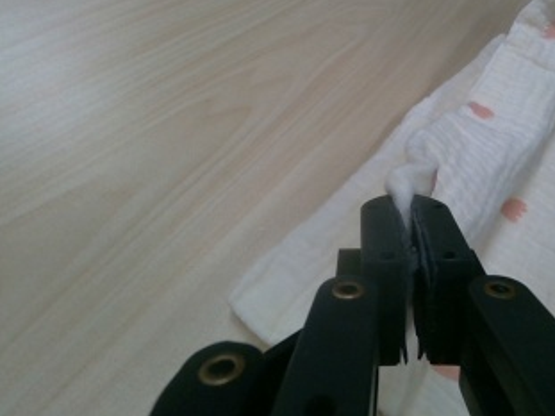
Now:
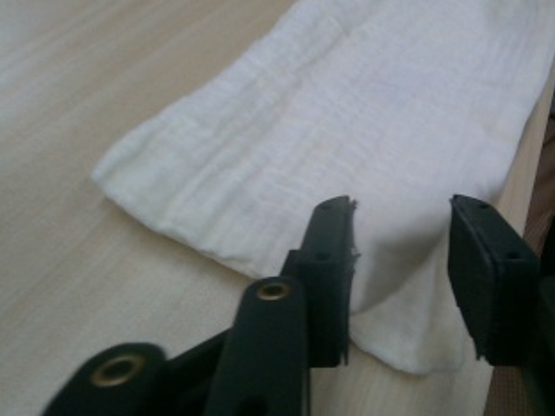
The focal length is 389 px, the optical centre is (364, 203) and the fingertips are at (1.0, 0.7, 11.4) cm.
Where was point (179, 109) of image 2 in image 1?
[295, 234]
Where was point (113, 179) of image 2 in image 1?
[241, 299]
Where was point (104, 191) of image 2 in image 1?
[234, 310]
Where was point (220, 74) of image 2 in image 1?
[330, 199]
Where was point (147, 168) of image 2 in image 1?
[266, 288]
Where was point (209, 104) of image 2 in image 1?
[320, 226]
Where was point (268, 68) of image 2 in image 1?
[371, 189]
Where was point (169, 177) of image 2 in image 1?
[283, 294]
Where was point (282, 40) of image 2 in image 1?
[385, 161]
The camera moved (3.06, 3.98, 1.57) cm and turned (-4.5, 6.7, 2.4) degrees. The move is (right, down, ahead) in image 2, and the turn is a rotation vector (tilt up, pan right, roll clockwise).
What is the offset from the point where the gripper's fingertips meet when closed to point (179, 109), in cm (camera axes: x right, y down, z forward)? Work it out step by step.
In image 1: (295, 234)
Lens distortion: small
Corrected for the turn = (295, 234) rotated by (4.5, -6.7, -2.4) degrees = (248, 208)
Shift in y = 208 - 109 = 99 px
Pixels from centre = 208 - 203 = 5 px
Depth = (focal length * move down - pixels from centre * move ahead) / shift = (389 * 3.98 - 5 * 1.57) / 99 = (1548.22 - 7.85) / 99 = 1540.37 / 99 = 15.6 cm
Right of the camera = (x - centre x) * depth / focal length = (179 - 364) * 15.6 / 389 = -7.4 cm
Down from the camera = (y - centre y) * depth / focal length = (109 - 203) * 15.6 / 389 = -3.8 cm
From the fingertips = (right, down, depth) - fingertips = (-7.4, -3.8, 15.6) - (1.0, 0.7, 11.4) = (-8.4, -4.5, 4.2) cm
Between the fingers? no
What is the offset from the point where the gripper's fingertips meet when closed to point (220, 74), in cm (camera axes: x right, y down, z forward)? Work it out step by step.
In image 1: (330, 199)
Lens distortion: small
Corrected for the turn = (330, 199) rotated by (4.5, -6.7, -2.4) degrees = (282, 170)
Shift in y = 170 - 74 = 96 px
Pixels from centre = 170 - 203 = -33 px
Depth = (focal length * move down - pixels from centre * move ahead) / shift = (389 * 3.98 - (-33) * 1.57) / 96 = (1548.22 - (-51.81)) / 96 = 1600.03 / 96 = 16.7 cm
Right of the camera = (x - centre x) * depth / focal length = (220 - 364) * 16.7 / 389 = -6.2 cm
Down from the camera = (y - centre y) * depth / focal length = (74 - 203) * 16.7 / 389 = -5.5 cm
From the fingertips = (right, down, depth) - fingertips = (-6.2, -5.5, 16.7) - (1.0, 0.7, 11.4) = (-7.2, -6.2, 5.3) cm
Between the fingers? no
